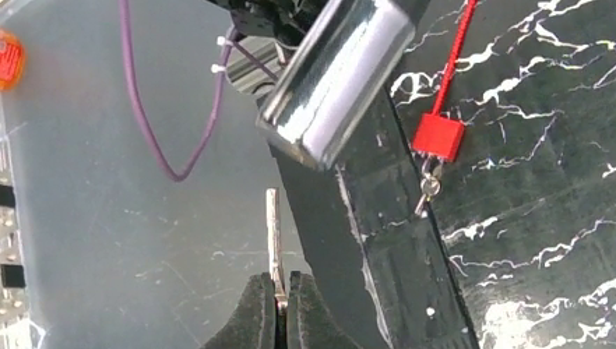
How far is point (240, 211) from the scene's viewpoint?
58.2 centimetres

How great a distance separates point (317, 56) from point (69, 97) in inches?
26.86

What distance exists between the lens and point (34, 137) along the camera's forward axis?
2.517 ft

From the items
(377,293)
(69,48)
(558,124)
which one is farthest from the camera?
(69,48)

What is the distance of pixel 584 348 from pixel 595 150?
14.0cm

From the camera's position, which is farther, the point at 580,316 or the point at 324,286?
the point at 324,286

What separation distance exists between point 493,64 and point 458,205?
11.5cm

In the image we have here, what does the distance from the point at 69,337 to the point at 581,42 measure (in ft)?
1.941

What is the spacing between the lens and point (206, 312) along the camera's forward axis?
58.0 centimetres

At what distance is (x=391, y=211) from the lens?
507mm

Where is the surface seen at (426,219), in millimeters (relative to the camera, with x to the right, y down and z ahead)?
(96, 37, 491)

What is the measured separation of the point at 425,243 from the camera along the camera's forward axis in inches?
19.21

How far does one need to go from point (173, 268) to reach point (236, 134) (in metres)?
0.151

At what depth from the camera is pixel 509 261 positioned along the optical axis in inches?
17.79

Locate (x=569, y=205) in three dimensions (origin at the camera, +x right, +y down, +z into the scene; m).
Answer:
(0.188, 0.023, 0.439)

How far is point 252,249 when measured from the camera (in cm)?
56.8

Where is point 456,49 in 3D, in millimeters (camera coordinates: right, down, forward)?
(120, -101, 500)

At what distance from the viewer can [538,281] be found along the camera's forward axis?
1.440 ft

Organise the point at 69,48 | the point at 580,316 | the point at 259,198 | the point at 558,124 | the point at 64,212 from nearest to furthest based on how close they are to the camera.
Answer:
the point at 580,316
the point at 558,124
the point at 259,198
the point at 64,212
the point at 69,48

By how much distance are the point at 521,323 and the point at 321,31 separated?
1.196 feet

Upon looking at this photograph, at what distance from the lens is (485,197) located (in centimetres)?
47.0

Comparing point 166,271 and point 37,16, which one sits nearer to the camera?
point 166,271

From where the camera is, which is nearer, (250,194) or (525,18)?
(525,18)
